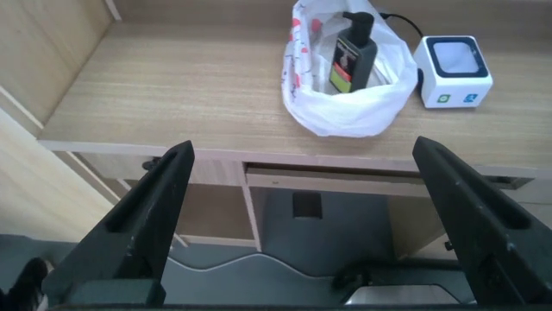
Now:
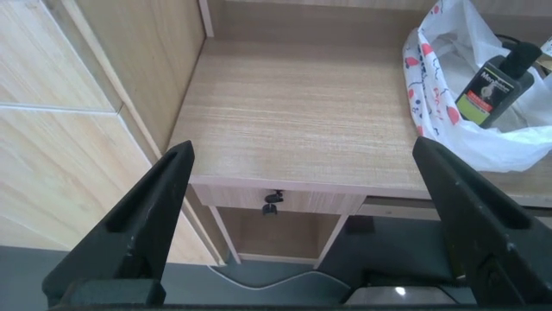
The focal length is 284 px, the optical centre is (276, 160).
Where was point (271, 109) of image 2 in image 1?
[156, 84]
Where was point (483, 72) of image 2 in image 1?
[338, 42]
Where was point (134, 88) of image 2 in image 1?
out of view
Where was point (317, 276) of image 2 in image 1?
[263, 259]
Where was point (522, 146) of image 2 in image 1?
[348, 106]
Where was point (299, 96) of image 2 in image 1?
[186, 72]
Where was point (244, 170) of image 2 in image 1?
[115, 137]
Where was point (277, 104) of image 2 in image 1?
[163, 79]
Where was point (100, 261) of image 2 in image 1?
on the gripper
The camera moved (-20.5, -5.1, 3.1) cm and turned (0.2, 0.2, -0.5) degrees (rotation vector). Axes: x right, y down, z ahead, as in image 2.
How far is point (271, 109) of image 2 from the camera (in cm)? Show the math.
Match in image 1: (156, 84)
Lens distortion: small
Without the rotation = (156, 84) rotated by (-0.2, -0.2, 0.5) degrees = (156, 84)
Disparity in x = 156 - 271 = -115 px
Pixels from centre = 156 - 276 = -120 px
Depth = (focal length · move right - pixels from centre · move ahead) / disparity = (284 · (-20.5) - (-120) · 3.1) / (-115) = (-5822 - (-372)) / (-115) = -5450 / (-115) = 47.4 cm
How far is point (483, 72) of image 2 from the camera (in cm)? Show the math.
Match in image 1: (338, 42)
Lens distortion: small
Without the rotation = (338, 42) rotated by (-0.2, -0.2, 0.5) degrees = (338, 44)
Disparity in x = 338 - 483 = -145 px
Pixels from centre = 338 - 276 = 62 px
Depth = (focal length · move right - pixels from centre · move ahead) / disparity = (284 · (-20.5) - 62 · 3.1) / (-145) = (-5822 - 192.2) / (-145) = -6014.2 / (-145) = 41.5 cm
